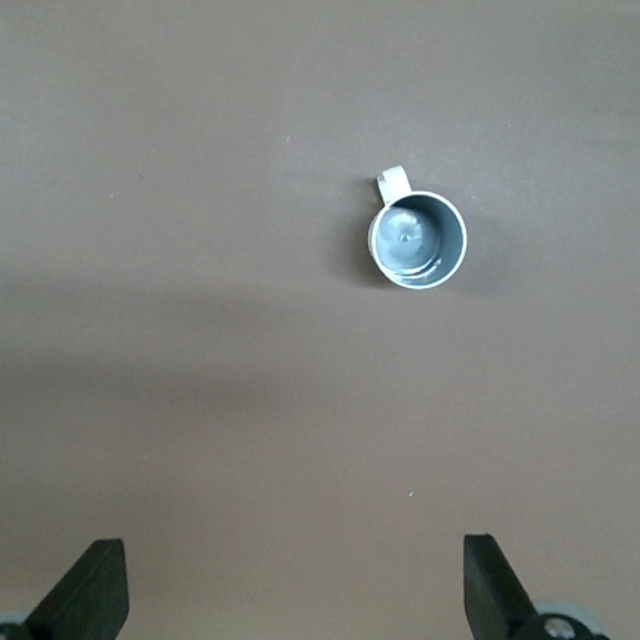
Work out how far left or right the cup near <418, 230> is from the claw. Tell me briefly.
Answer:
9.7 centimeters to the right.
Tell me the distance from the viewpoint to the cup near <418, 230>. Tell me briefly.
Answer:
Maybe 57.0 centimeters.
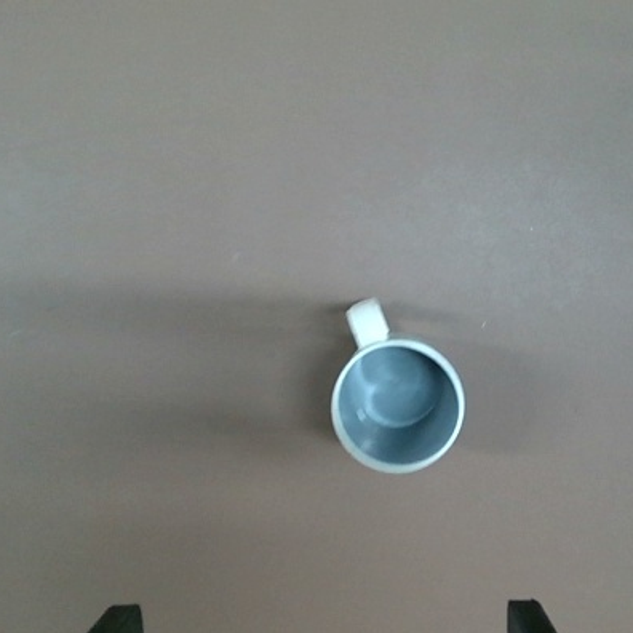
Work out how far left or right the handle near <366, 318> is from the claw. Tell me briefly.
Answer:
1.2 centimeters to the right.
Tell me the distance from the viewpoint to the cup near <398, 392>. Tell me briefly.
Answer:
Maybe 46.6 centimeters.
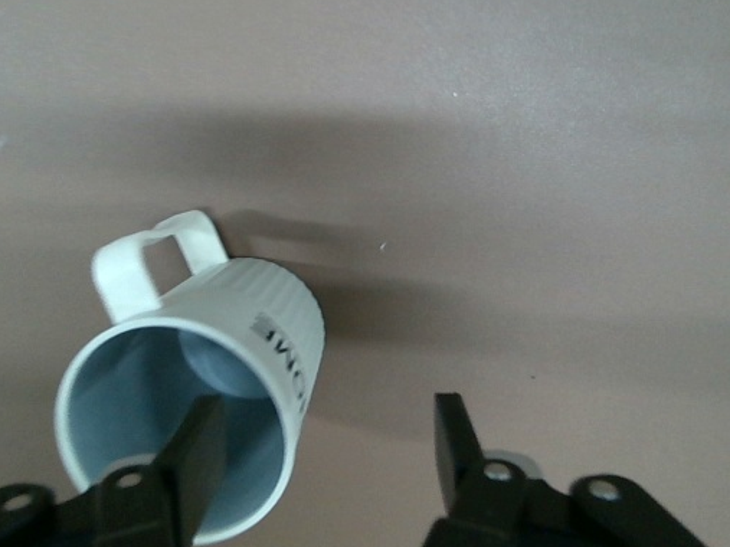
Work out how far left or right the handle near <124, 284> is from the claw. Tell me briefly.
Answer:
7.6 centimeters to the left.
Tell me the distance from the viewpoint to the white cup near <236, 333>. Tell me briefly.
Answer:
Maybe 18.5 centimeters.
